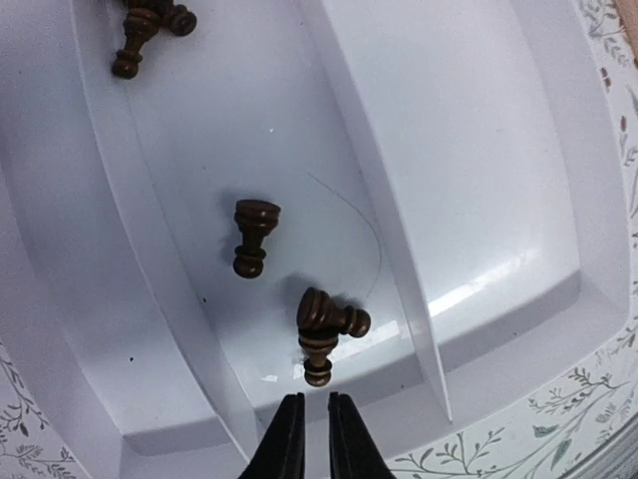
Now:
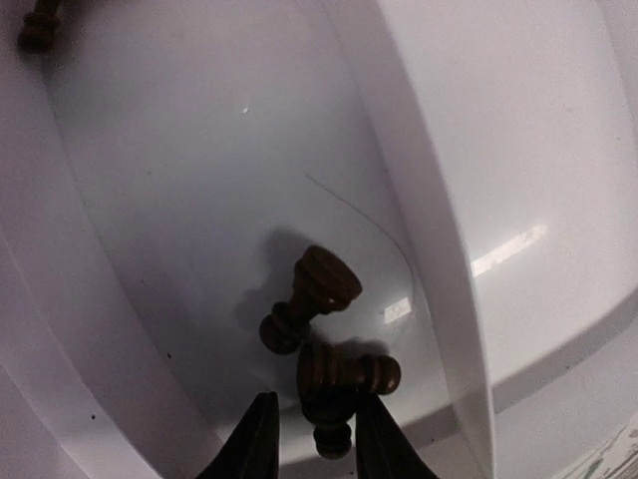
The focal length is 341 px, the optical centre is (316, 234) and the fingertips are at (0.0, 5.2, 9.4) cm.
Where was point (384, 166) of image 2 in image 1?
[360, 168]
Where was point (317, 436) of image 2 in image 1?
[307, 365]
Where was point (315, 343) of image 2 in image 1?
[316, 289]
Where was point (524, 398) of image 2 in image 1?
[476, 358]
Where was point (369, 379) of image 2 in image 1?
[348, 322]
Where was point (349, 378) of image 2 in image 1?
[334, 319]
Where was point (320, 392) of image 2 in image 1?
[313, 323]
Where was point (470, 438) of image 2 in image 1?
[431, 383]
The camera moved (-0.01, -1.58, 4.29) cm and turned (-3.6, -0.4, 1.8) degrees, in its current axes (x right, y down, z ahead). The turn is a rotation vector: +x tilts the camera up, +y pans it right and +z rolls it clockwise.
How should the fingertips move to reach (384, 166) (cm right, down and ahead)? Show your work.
In image 1: (360, 168)
Lens distortion: small
With the camera's turn undone = (360, 168) rotated by (3.6, 0.4, -1.8) degrees = (361, 144)
Parallax in x = 361 - 384 = -23 px
Pixels from centre = 361 - 316 = 45 px
Depth = (focal length * move right - pixels from centre * move ahead) / parallax = (341 * (-0.01) - 45 * 4.29) / (-23) = (-3.41 - 193.05) / (-23) = -196.46 / (-23) = 8.5 cm
Right of the camera = (x - centre x) * depth / focal length = (384 - 316) * 8.5 / 341 = 1.7 cm
Down from the camera = (y - centre y) * depth / focal length = (166 - 234) * 8.5 / 341 = -1.7 cm
Offset = (right, down, depth) - fingertips = (1.7, -1.7, 8.5) - (0.0, 5.2, 9.4) = (1.7, -6.9, -0.9) cm
Between the fingers? no
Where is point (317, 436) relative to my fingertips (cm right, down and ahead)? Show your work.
In image 1: (307, 365)
Lens distortion: too large to triangulate
Estimated depth: about 9.1 cm
Right of the camera: about 0.0 cm
Down from the camera: about 6.1 cm
Offset = (right, down, depth) - fingertips = (0.0, 6.1, 9.1) - (0.0, 5.2, 9.4) = (0.0, 0.9, -0.3) cm
Between the fingers? yes
